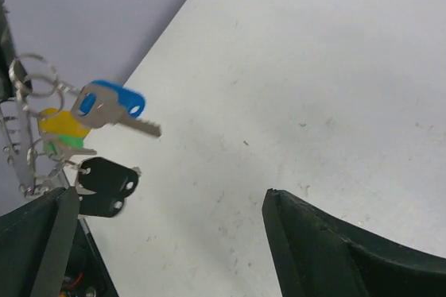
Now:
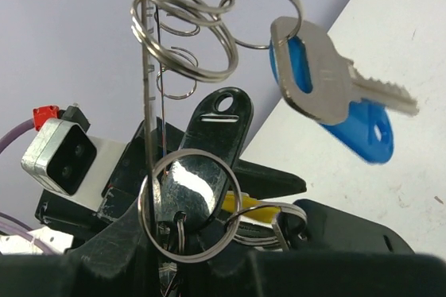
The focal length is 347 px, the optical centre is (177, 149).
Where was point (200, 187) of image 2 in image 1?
moved
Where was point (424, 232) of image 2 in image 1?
[236, 166]
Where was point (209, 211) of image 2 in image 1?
moved
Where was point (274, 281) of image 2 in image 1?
on the gripper
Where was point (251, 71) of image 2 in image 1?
[110, 40]
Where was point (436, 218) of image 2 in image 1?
[243, 156]
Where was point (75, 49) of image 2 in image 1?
out of view
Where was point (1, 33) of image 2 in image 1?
out of view
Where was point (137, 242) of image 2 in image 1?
on the gripper
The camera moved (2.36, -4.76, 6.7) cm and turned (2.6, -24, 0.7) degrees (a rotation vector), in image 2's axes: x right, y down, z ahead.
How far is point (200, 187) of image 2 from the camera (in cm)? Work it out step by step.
Same point in image 1: it moved, so can't triangulate
Depth by eye ≈ 11.5 cm
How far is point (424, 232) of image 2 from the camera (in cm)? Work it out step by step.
Same point in image 1: (236, 166)
Lens distortion: small
Corrected for the turn = (236, 166) rotated by (-2.6, 24, -0.7) degrees = (409, 185)
Disparity in y = 185 - 232 = -47 px
Pixels from centre = 185 - 149 = 36 px
Depth = (focal length · move down - pixels from centre · move ahead) / disparity = (347 · (-4.76) - 36 · 6.7) / (-47) = (-1651.72 - 241.2) / (-47) = -1892.92 / (-47) = 40.3 cm
